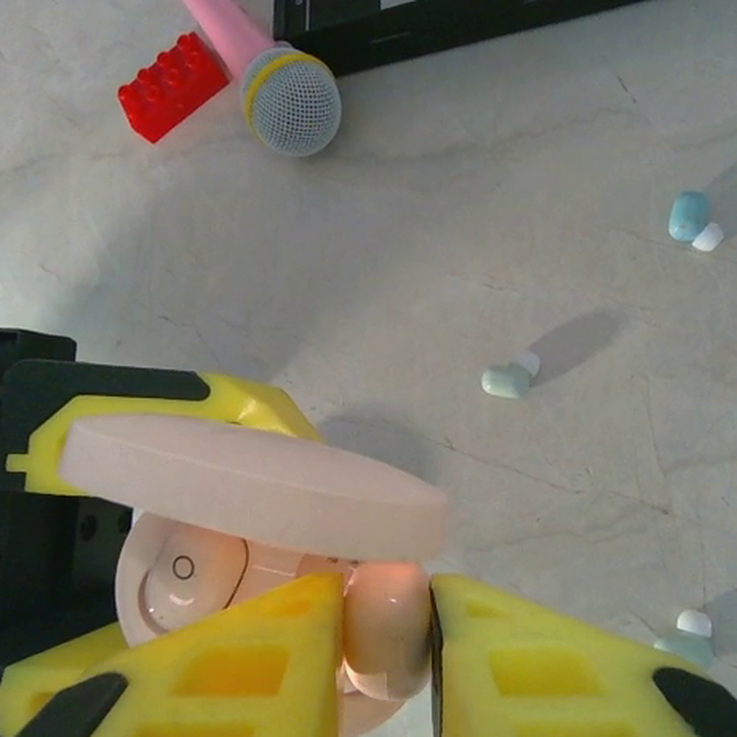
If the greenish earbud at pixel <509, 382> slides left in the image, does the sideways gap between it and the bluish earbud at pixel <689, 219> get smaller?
no

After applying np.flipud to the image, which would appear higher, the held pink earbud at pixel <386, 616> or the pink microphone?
the held pink earbud

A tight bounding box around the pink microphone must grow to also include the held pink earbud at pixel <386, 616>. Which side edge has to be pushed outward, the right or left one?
right

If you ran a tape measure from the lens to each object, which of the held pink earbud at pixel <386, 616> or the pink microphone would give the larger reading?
the pink microphone

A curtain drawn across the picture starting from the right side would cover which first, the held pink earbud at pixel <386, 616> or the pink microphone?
the held pink earbud

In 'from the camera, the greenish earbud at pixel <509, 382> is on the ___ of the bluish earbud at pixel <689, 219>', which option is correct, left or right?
left

